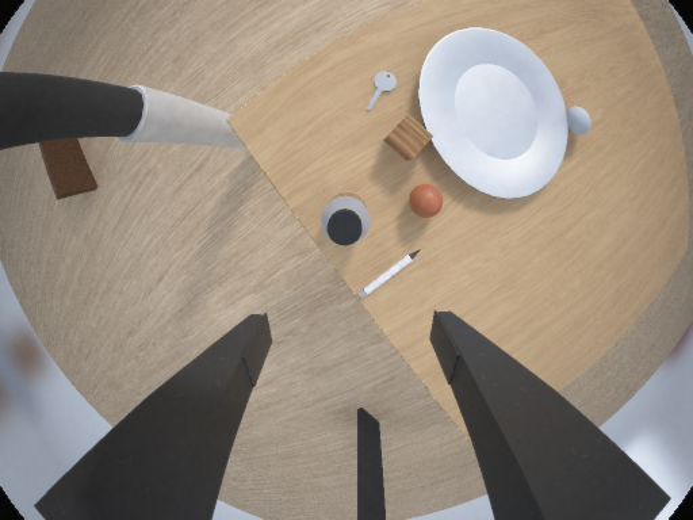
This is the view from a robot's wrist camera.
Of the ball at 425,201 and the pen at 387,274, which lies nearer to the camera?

ball

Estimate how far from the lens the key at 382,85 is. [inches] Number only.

9.8

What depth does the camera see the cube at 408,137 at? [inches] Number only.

9.6

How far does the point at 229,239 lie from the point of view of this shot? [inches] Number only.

39.7

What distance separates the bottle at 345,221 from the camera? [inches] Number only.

8.4

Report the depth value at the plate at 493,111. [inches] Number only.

9.9

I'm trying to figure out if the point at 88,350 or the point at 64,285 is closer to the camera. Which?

point at 64,285

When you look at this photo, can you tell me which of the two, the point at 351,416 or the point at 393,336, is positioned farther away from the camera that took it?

point at 351,416

